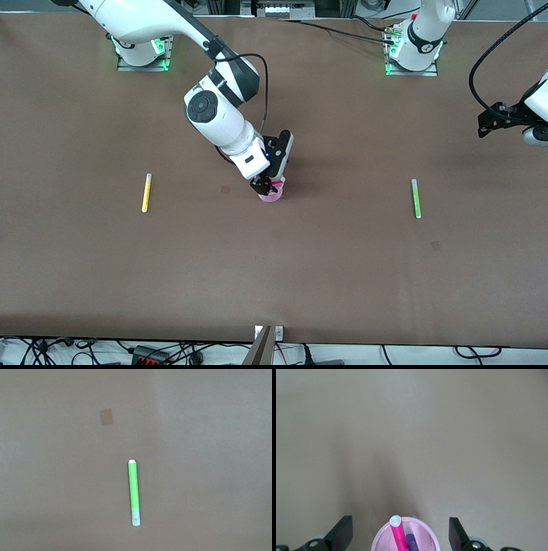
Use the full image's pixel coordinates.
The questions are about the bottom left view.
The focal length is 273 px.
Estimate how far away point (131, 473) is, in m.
0.545
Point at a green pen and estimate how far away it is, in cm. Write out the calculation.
Location: (133, 493)
Endpoints: (132, 459), (136, 525)
Apparent size = sqrt((136 - 132)**2 + (525 - 459)**2) = 66 px
Actual size ~ 13.5 cm
Depth = focal length * actual size / apparent size = 273 * 13.5 / 66 = 55.8 cm
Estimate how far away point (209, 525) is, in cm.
56.1
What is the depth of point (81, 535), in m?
0.570
